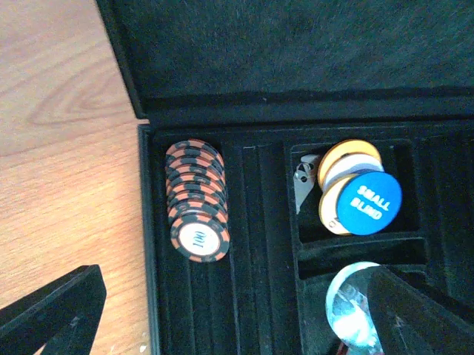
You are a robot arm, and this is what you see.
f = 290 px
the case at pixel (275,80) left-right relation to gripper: right
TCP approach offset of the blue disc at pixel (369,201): 106mm
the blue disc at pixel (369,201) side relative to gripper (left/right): right
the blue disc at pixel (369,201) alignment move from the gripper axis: right: 93mm, then down: 28mm
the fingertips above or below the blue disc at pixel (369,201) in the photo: below
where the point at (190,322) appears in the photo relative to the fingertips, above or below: below
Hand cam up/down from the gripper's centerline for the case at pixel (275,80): up
